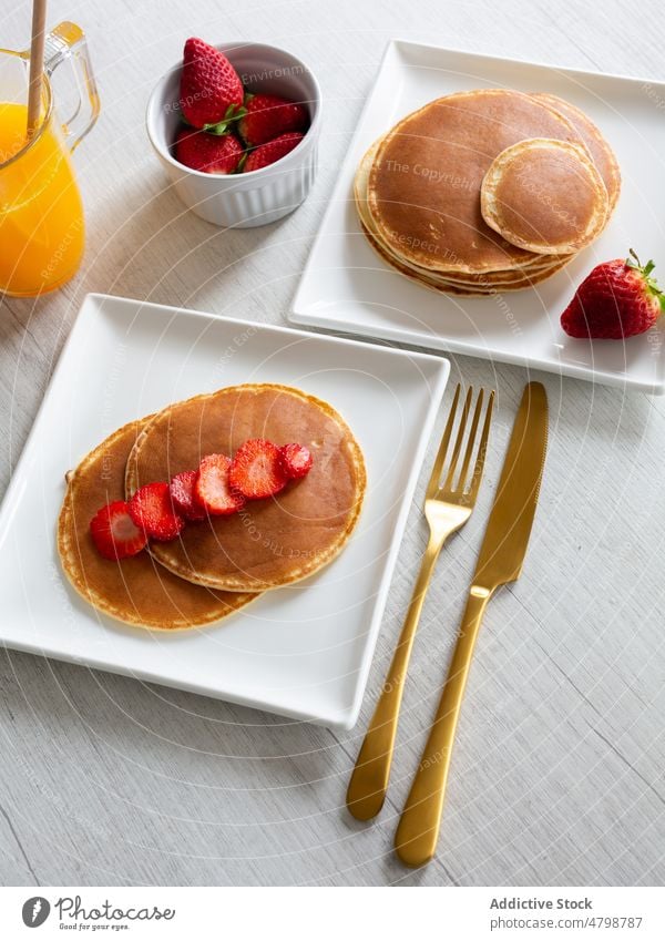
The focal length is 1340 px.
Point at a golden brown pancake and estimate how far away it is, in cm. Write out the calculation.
Location: (269, 521)
Opposite edges: (145, 428), (349, 534)
Apparent span = sqrt((349 - 145)^2 + (534 - 428)^2) = 230 px
Actual span ≈ 10.6 cm
Distance from the camera = focal length * actual span / apparent span = 1340 * 10.6 / 230 = 61.8 cm
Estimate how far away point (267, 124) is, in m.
0.66
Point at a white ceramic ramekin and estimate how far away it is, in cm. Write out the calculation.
Location: (259, 183)
Opposite edges: (220, 223), (270, 45)
Apparent span = sqrt((270 - 220)^2 + (223 - 45)^2) = 185 px
Actual span ≈ 9.1 cm
Distance from the camera = focal length * actual span / apparent span = 1340 * 9.1 / 185 = 65.9 cm
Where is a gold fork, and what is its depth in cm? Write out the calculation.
Location: (440, 524)
Opposite edges: (357, 817), (480, 391)
Apparent span = sqrt((480 - 357)^2 + (817 - 391)^2) = 443 px
Actual span ≈ 19.9 cm
Distance from the camera = focal length * actual span / apparent span = 1340 * 19.9 / 443 = 60.2 cm
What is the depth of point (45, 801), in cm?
59.8
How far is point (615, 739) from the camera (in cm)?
59.7
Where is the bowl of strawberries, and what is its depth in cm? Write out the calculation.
Location: (237, 130)
Opposite edges: (215, 45), (259, 223)
Apparent span = sqrt((259 - 215)^2 + (223 - 45)^2) = 183 px
Actual span ≈ 9.0 cm
Distance from the camera = focal length * actual span / apparent span = 1340 * 9.0 / 183 = 65.9 cm
